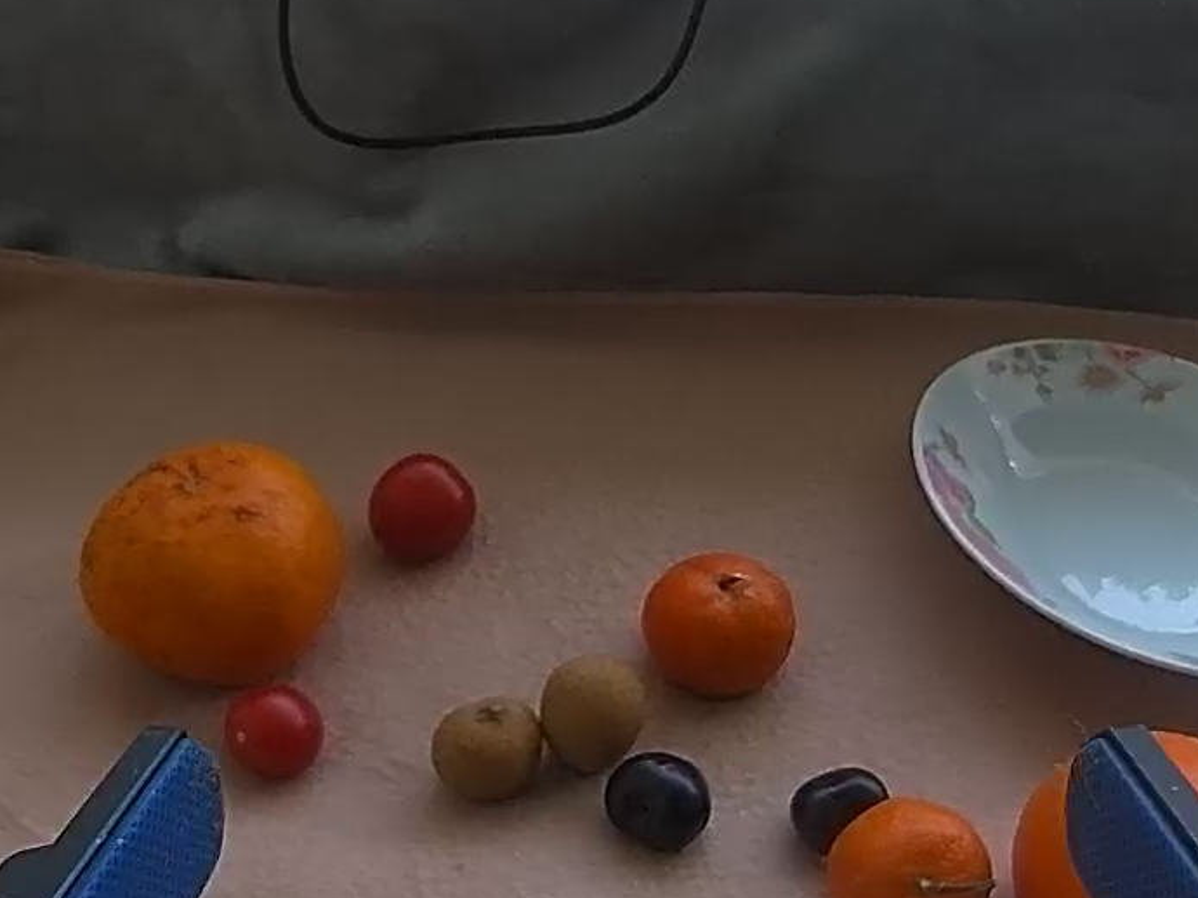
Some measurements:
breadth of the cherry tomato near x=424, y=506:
3 cm
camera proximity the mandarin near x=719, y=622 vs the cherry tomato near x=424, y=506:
the mandarin
